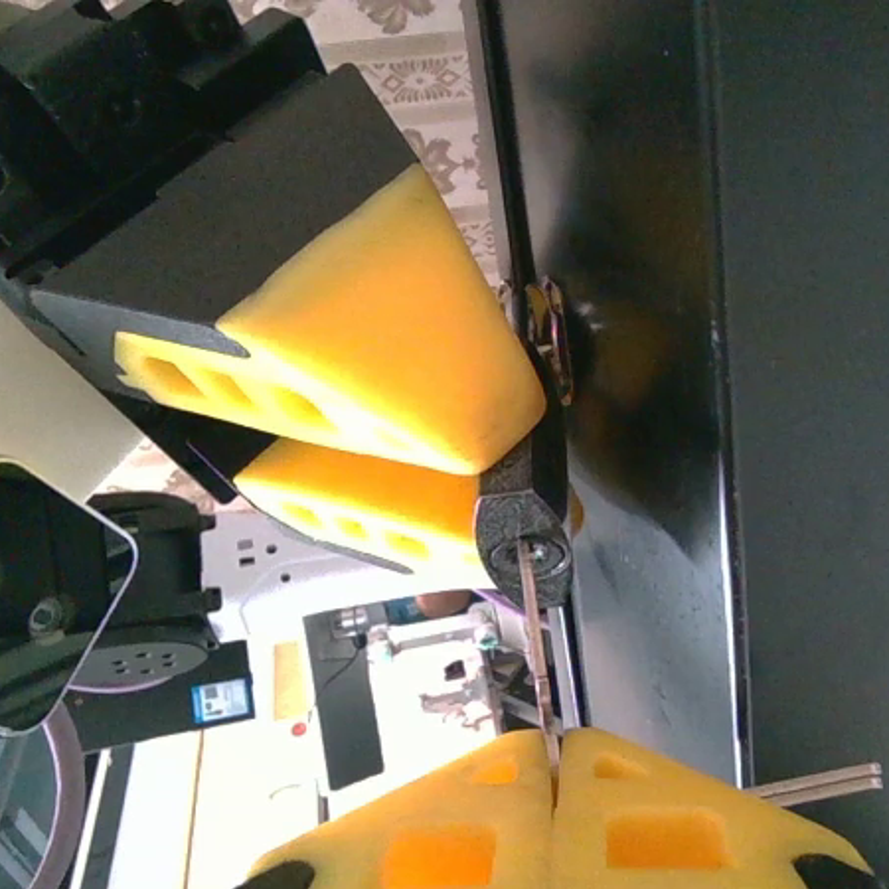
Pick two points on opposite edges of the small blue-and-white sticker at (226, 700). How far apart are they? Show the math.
Actual size ≈ 6.8 cm
Edges: (193, 706), (249, 697)
Apparent size = √((249 - 193)² + (706 - 697)²) = 57 px
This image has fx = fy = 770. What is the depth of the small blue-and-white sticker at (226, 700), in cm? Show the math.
Distance = focal length · actual size / apparent size = 770 · 6.8 / 57 = 91.9 cm
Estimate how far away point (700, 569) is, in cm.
10.2
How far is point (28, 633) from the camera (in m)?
0.14
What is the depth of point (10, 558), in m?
0.14
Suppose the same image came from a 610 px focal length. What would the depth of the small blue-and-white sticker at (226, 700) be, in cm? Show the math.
Distance = focal length · actual size / apparent size = 610 · 6.8 / 57 = 72.8 cm
